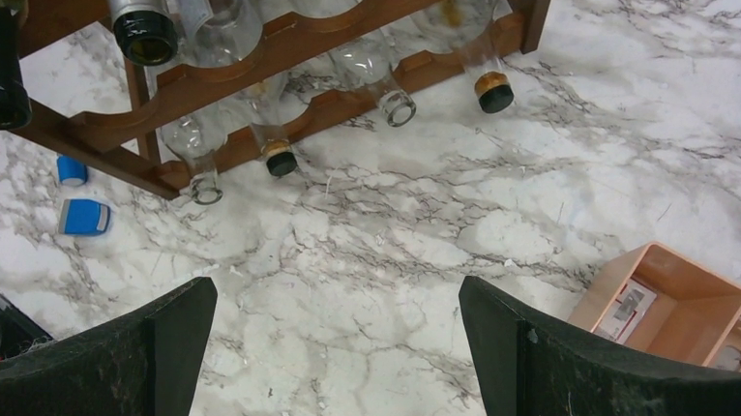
Would lifting the rack seen at (84, 136) straight up in the picture leave it on the right side of the image? Answer: no
If the rack seen at (84, 136) were pushed a little toward the right edge of the frame, would it get farther from the centre? Answer: no
Would shifting the gripper slightly leftward, as seen by the camera, bring it nearer to the bottle seen at (144, 31)? Answer: yes
Moving sideways at a steady speed, the bottle seen at (144, 31) would exit the picture quickest by heading which way, left or right? Answer: left
